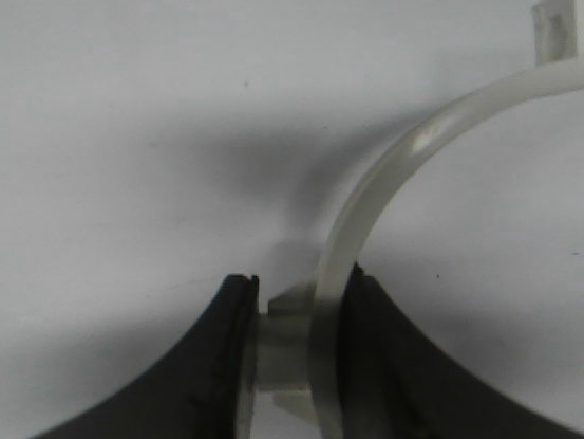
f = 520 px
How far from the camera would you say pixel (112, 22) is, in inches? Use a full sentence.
The estimated depth of pixel (112, 22) from the camera is 6.3 inches.
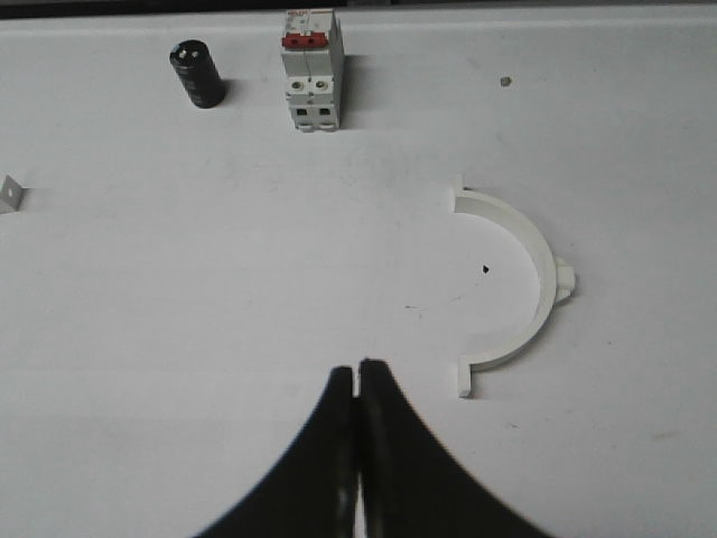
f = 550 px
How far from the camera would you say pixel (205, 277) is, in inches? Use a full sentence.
The estimated depth of pixel (205, 277) from the camera is 15.4 inches.
